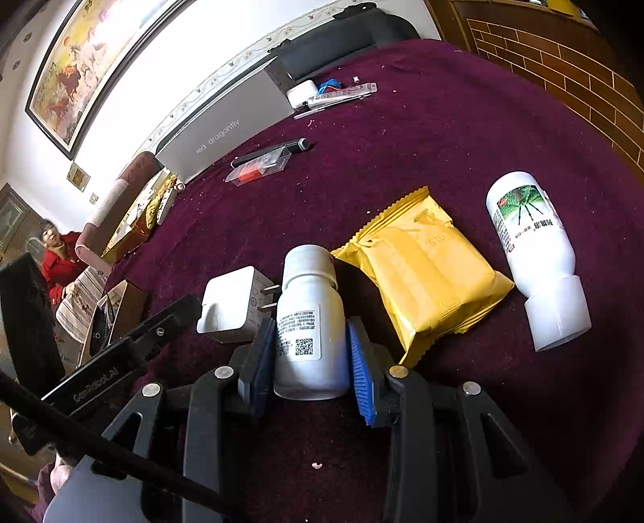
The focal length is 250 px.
[request] please estimate depth for the maroon cloth at pixel (422, 132)
Use cm. Round it.
[reply] Maybe 17 cm.
[request] Quick check: how far is point (291, 385) from the white plug charger at pixel (229, 305)? Use cm. Round it.
[reply] About 8 cm apart.
[request] I'm wondering how far the yellow packet at pixel (422, 270) is from point (313, 313). Use cm. Round it.
[reply] Estimated: 5 cm.
[request] What's the camera depth reading for the small white pill bottle at pixel (308, 321)? Use cm. Round it.
[reply] The small white pill bottle at pixel (308, 321) sits about 10 cm away.
[request] What's the z-distance of the yellow packet at pixel (422, 270) from the camera? Use cm. Round it.
[reply] Roughly 9 cm.
[request] Guess how far point (347, 330) is from the lens. Use cm. Round it.
[reply] The depth is 11 cm.
[request] Can you tell how far point (176, 262) is from the camera? Use cm. Round it.
[reply] Around 29 cm.
[request] What's the depth to the white plug charger at pixel (229, 305)? Use cm. Round it.
[reply] Roughly 15 cm from the viewpoint.
